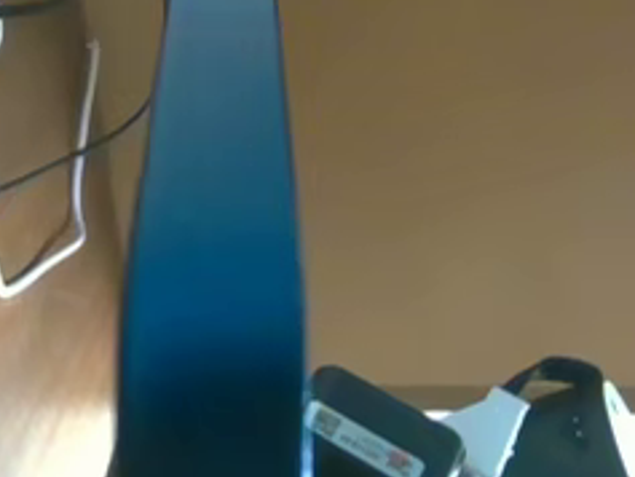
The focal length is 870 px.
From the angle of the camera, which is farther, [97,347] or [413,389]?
[413,389]

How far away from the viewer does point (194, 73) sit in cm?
8.3

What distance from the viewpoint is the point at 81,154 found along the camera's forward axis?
88.7 centimetres

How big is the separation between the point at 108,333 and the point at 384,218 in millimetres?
337

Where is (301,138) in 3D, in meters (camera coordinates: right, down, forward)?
(-0.020, -0.112, 0.964)

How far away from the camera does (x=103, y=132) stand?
38.27 inches

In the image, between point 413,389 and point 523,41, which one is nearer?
point 523,41

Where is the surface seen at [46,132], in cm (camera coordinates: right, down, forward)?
(-25.6, -10.0, 79.7)

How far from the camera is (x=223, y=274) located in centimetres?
6.4

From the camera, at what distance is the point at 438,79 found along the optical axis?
3.045 ft

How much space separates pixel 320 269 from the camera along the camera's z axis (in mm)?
1027

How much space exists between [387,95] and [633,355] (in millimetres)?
420

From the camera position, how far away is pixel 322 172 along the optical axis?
979 mm

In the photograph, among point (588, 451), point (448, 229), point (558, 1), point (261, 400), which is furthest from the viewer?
point (448, 229)

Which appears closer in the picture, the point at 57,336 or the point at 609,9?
the point at 57,336

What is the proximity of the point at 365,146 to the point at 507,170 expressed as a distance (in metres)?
0.15

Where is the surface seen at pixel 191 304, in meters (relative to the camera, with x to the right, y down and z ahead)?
(-0.009, 0.005, 0.062)

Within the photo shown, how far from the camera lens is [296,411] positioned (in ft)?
0.20

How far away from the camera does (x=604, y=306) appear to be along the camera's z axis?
102.3 cm

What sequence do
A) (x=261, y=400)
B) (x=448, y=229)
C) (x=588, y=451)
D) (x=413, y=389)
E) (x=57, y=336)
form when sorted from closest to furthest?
(x=261, y=400) → (x=588, y=451) → (x=57, y=336) → (x=448, y=229) → (x=413, y=389)

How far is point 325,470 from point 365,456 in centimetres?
1.3

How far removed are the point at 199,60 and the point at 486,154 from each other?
35.33 inches

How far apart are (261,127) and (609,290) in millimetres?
996
